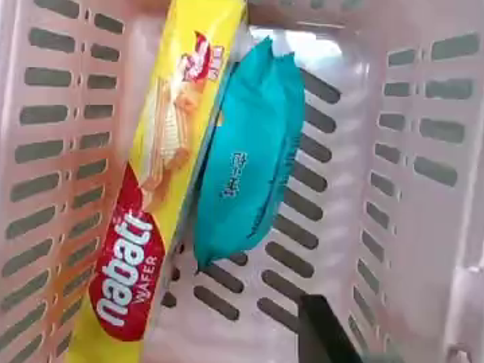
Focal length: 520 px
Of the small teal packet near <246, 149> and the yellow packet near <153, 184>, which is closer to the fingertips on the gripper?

The yellow packet.

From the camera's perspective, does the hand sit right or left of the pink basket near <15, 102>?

Right.

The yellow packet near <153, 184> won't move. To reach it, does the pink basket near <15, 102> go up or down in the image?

Down.

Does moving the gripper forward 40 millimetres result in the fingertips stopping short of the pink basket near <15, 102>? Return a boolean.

True

